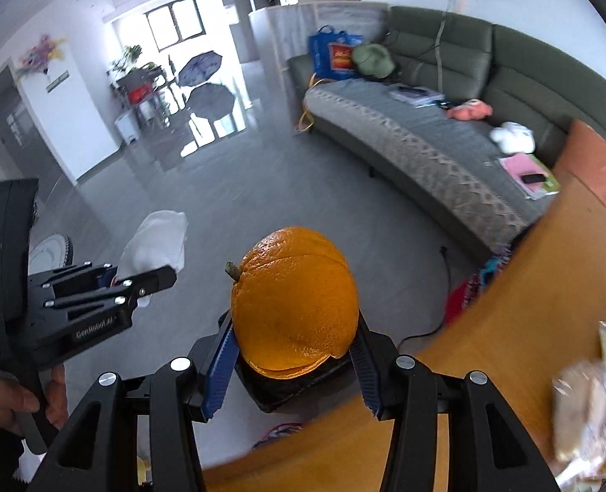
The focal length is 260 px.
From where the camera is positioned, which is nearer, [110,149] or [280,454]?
[280,454]

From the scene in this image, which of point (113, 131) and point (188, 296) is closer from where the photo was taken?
point (188, 296)

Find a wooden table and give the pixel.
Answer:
[524, 303]

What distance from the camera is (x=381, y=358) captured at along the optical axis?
8.1 centimetres

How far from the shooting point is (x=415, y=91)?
3.447 ft

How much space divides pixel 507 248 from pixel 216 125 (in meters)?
2.558

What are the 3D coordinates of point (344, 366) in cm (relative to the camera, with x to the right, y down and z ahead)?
(10.7, 30.5, 59.5)

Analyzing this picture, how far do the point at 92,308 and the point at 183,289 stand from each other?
3.533 feet

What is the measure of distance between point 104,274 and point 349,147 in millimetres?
1306

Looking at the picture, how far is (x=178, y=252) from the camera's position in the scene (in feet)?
0.620

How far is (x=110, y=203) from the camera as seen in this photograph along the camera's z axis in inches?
68.32

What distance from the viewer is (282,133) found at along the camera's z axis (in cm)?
183.4

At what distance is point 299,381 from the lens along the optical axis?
2.385ft

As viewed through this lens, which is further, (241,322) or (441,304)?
(441,304)

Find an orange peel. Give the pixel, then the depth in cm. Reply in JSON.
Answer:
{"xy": [294, 299], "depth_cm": 9.1}

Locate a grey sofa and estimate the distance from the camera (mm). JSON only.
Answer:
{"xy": [439, 135], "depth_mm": 821}

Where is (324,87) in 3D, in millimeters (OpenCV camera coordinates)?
(132, -907, 1266)

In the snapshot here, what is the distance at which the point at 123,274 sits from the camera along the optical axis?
0.547ft

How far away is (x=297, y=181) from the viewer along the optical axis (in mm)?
1436

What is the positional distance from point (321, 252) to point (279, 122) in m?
1.954
